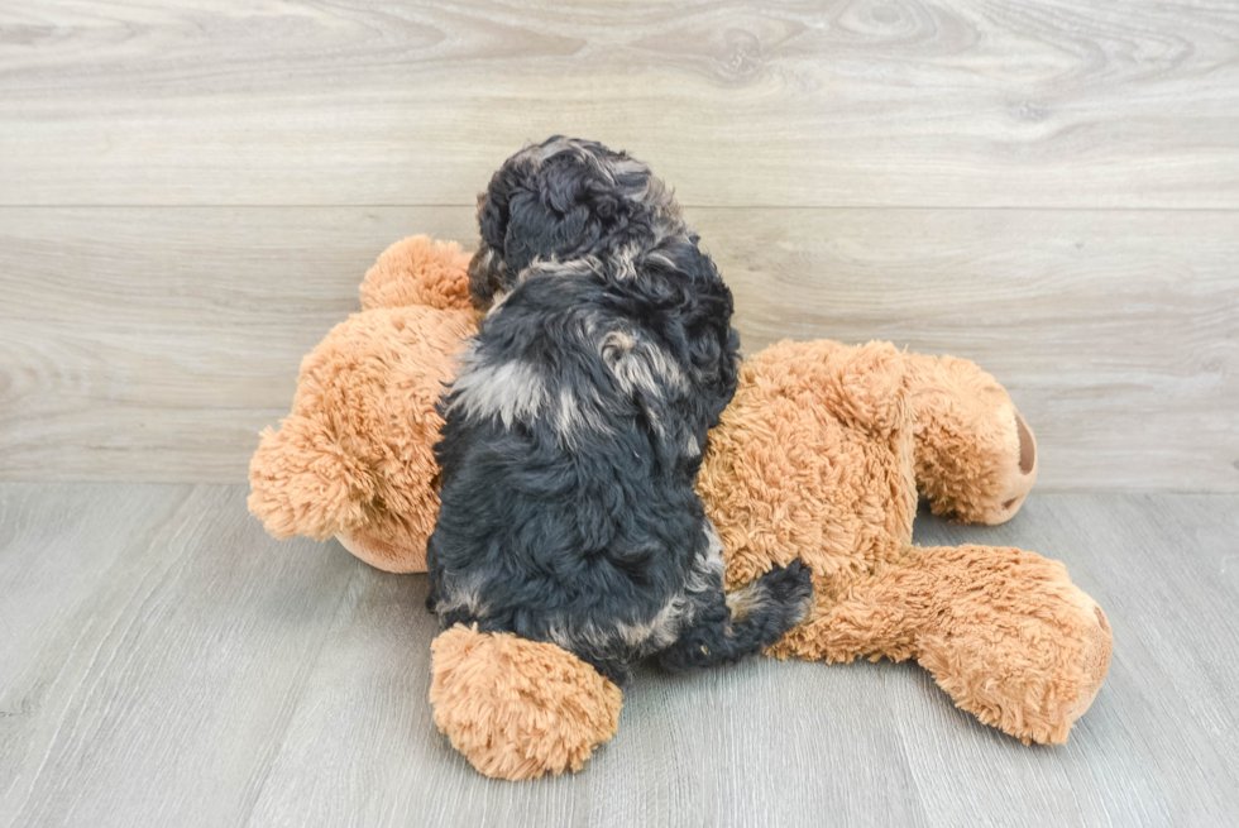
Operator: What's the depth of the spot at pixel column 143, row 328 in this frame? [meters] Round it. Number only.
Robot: 0.77
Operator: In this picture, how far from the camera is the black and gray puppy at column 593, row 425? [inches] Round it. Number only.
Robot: 22
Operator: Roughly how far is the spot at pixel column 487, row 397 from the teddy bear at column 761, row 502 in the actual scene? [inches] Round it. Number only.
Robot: 6
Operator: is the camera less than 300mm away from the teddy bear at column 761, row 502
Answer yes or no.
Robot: no
